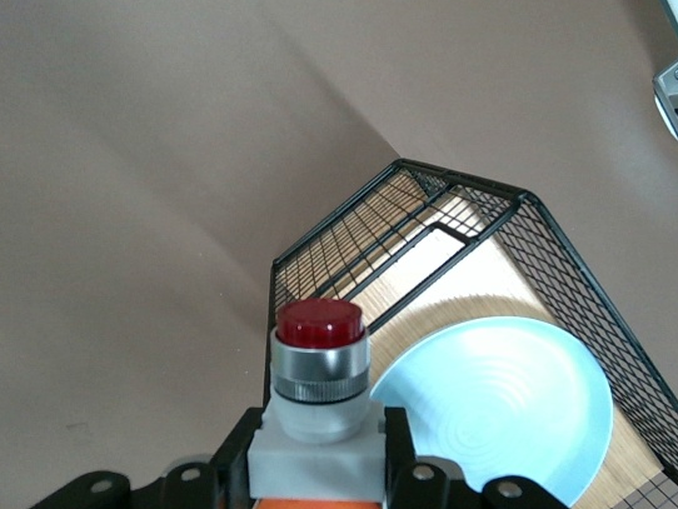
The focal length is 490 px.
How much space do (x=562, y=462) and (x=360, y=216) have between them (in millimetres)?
242

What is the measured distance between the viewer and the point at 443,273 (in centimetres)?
21.5

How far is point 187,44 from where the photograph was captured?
1.340 ft

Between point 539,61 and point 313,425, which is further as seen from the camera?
point 539,61

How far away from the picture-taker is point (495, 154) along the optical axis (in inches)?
17.94

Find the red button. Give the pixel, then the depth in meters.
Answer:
[320, 323], 0.134 meters

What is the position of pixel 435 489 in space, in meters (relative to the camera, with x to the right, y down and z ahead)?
(0.022, 0.053, 0.107)

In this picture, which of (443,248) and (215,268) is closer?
(443,248)

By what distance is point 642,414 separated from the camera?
31.6 centimetres

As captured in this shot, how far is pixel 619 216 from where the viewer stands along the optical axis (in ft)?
1.586

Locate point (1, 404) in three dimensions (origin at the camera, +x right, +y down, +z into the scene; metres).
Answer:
(-0.323, 0.144, 0.467)

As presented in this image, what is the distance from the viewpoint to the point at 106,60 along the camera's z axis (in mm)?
405

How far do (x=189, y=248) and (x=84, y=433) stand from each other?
22.0 centimetres

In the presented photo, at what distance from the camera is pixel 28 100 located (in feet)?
1.334

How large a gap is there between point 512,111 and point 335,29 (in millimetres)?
177

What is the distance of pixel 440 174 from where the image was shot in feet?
1.049

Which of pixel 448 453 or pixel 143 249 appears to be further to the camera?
pixel 143 249

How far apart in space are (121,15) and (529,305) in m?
0.386
